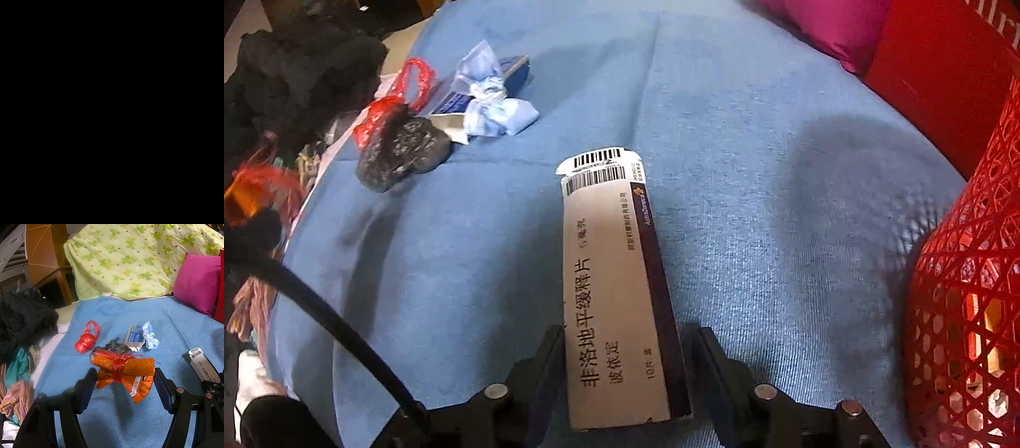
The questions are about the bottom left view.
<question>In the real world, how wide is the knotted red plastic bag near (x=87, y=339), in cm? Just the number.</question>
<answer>5.4</answer>
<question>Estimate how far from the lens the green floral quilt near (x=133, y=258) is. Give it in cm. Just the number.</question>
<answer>72.7</answer>
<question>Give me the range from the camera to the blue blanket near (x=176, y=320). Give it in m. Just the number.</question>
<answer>0.380</answer>
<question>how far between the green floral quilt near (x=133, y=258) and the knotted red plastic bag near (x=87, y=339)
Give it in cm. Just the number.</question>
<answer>85.9</answer>
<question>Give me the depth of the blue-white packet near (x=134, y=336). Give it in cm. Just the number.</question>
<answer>30.9</answer>
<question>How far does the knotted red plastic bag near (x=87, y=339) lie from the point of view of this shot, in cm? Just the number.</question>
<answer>33.6</answer>
